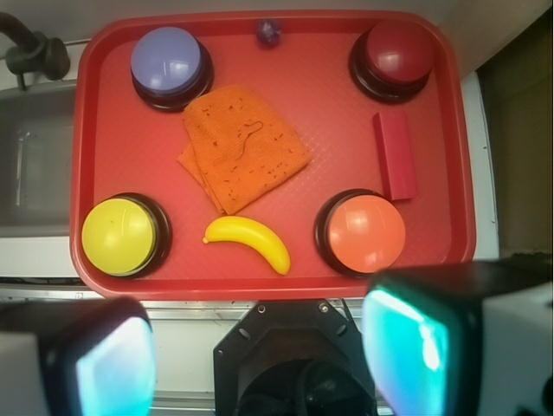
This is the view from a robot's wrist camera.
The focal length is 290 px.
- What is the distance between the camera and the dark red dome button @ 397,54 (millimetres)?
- 282 millimetres
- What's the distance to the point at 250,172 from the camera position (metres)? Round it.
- 0.29 metres
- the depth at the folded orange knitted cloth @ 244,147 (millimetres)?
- 292 millimetres
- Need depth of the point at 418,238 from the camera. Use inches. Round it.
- 12 inches
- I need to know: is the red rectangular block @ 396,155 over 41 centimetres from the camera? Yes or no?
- no
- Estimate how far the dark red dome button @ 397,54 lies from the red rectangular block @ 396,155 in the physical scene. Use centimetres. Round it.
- 10 centimetres
